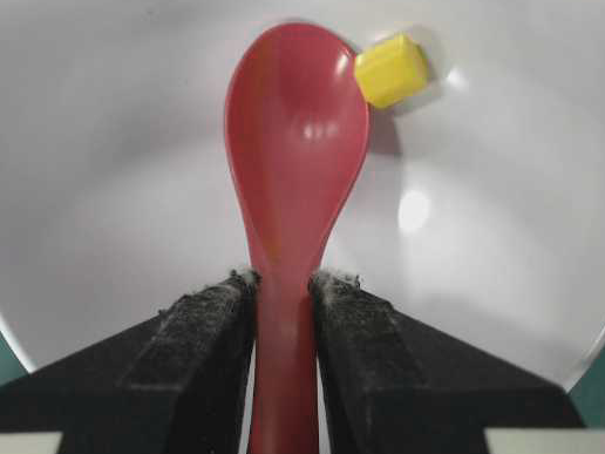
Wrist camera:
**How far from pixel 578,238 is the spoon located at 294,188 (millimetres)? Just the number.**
62

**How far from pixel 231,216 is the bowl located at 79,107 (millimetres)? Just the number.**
48

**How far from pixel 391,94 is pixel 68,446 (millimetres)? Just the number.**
134

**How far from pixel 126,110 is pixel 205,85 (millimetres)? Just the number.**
22

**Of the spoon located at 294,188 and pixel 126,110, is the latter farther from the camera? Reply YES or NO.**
YES

